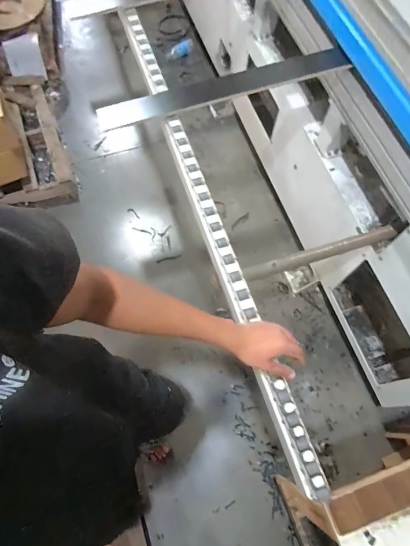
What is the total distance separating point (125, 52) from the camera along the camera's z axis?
93.82 inches

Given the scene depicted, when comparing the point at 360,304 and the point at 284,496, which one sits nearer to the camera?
the point at 284,496

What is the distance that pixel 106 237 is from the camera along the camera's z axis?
1.879 m

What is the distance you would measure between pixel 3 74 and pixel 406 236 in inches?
101.23

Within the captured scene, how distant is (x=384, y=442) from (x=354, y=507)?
0.846 m

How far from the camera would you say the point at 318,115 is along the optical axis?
5.038 ft

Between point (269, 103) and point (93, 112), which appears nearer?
point (269, 103)

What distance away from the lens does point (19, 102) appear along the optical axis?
2.048 m

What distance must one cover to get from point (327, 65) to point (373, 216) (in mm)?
507

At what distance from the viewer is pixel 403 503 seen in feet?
2.222

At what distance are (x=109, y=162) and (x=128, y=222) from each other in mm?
481

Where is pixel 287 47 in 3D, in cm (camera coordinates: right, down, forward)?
(36.6, -100.7, 161.3)

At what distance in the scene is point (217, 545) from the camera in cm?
129.1

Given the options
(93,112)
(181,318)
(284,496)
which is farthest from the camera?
(93,112)

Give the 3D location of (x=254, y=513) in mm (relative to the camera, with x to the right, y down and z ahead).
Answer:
(205, 1008, 1330)

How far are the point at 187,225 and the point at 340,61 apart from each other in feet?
3.100

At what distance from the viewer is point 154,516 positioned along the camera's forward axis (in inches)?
52.53

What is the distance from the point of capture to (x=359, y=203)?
1.260 metres

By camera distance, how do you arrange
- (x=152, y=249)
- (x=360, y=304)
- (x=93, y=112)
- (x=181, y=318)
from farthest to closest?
1. (x=93, y=112)
2. (x=152, y=249)
3. (x=360, y=304)
4. (x=181, y=318)

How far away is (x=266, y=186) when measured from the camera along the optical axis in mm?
1954

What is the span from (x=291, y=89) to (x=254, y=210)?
0.584m

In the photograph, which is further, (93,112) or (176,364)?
(93,112)

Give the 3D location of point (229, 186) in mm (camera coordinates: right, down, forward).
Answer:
(134, -483, 1957)
